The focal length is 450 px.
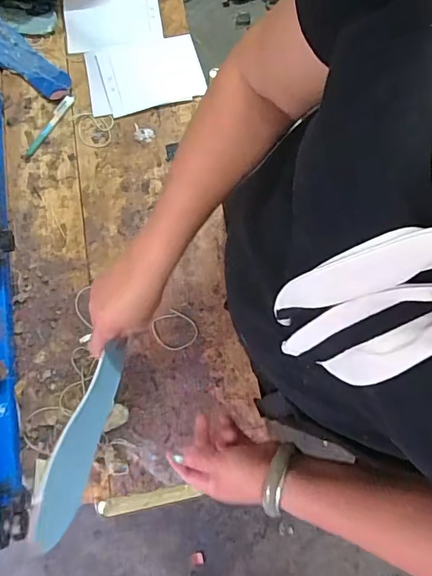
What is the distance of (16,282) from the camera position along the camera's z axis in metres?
0.703

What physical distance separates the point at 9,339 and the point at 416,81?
24.72 inches

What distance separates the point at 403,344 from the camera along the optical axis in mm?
216

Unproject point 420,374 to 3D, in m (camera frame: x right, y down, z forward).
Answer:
(0.086, 0.032, 0.212)

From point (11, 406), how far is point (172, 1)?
74.4 centimetres

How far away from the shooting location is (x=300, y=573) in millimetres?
1334

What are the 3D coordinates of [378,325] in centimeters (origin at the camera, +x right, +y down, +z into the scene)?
(7.3, 1.2, 22.2)

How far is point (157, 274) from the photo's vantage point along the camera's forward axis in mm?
472

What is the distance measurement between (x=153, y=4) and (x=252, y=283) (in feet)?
2.228

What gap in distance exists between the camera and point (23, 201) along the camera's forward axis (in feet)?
2.371

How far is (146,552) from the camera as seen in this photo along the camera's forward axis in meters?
1.326

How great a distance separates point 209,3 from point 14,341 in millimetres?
1456

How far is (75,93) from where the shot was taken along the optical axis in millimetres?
735

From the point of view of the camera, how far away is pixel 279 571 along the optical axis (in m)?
1.329

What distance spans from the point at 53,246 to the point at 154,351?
236 millimetres

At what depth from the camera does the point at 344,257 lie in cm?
21.4

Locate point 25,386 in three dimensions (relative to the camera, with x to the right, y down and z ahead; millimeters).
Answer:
(-286, 130, 687)

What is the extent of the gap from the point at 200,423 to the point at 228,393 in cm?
15.5
